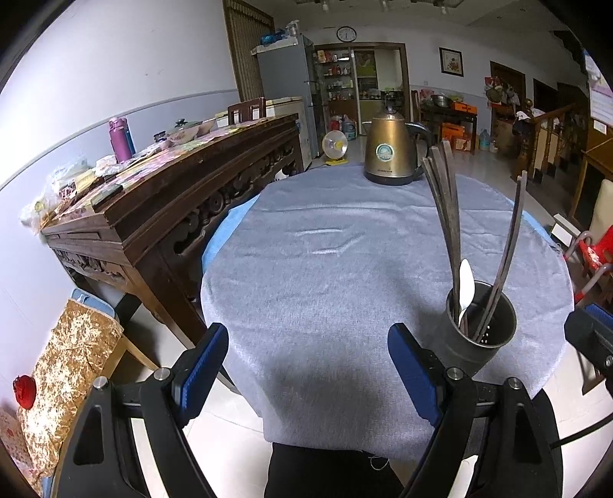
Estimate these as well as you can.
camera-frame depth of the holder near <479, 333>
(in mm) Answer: 188 mm
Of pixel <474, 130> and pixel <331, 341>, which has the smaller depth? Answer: pixel <331, 341>
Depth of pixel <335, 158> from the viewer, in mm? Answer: 2567 mm
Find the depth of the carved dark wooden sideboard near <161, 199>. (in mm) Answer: 364 mm
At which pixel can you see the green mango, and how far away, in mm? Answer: green mango not visible
